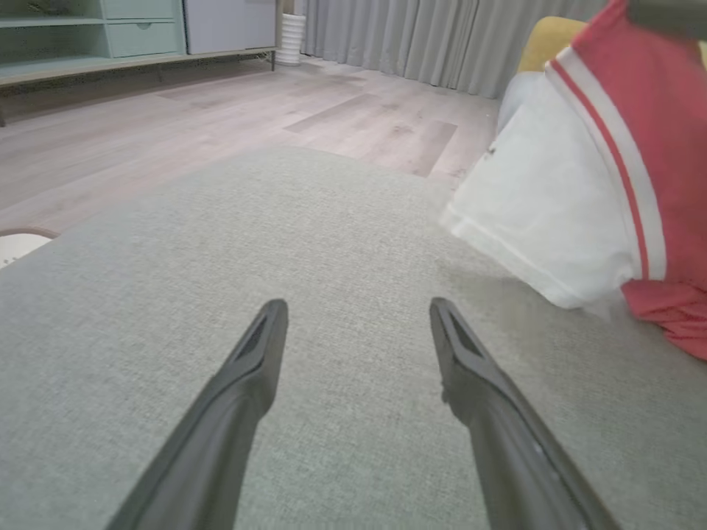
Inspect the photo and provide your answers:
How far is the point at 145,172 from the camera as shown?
1163 millimetres

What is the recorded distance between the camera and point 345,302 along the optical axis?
0.24 metres

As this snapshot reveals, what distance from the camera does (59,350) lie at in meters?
0.19

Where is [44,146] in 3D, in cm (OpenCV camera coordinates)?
(-105.2, -40.4, 120.8)

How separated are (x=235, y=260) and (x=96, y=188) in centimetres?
104.7

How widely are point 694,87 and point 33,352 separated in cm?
37.0

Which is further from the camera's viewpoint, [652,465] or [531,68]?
[531,68]

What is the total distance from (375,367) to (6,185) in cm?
129.0

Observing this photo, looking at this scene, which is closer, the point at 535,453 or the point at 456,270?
the point at 535,453

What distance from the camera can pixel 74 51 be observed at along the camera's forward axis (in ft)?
5.20

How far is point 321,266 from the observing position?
0.868 feet

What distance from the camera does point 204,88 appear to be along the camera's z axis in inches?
81.44

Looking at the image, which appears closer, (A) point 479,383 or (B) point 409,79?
(A) point 479,383

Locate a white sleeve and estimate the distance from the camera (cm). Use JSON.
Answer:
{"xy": [548, 214], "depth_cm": 23.3}

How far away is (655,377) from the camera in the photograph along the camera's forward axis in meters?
0.21

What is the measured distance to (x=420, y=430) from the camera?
17.5 cm

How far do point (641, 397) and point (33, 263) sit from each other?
40.5cm

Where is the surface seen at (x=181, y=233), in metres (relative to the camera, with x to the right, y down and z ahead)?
(-0.136, -0.025, 0.286)
